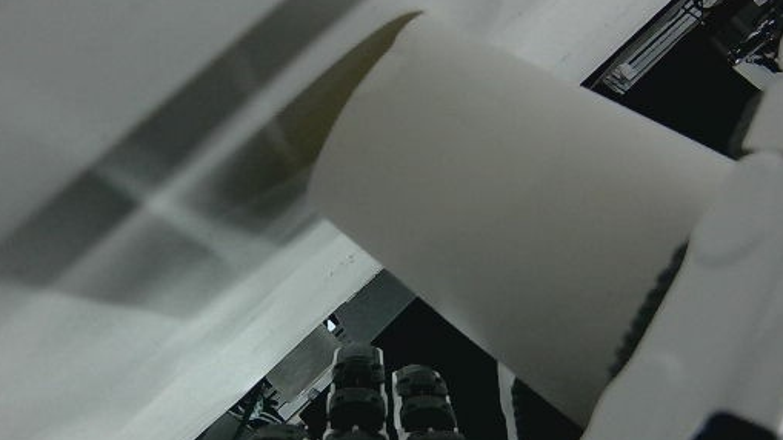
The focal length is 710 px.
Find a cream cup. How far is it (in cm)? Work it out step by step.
Pixel: (513, 254)
Edge pixels: (341, 108), (650, 289)
Apparent size = √((650 - 341)² + (289 - 108)²) = 358 px
Actual size ≈ 6.7 cm
Distance = focal length × actual size / apparent size = 710 × 6.7 / 358 = 13.3 cm
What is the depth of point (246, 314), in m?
0.275
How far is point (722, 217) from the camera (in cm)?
7.9
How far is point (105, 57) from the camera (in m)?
0.090
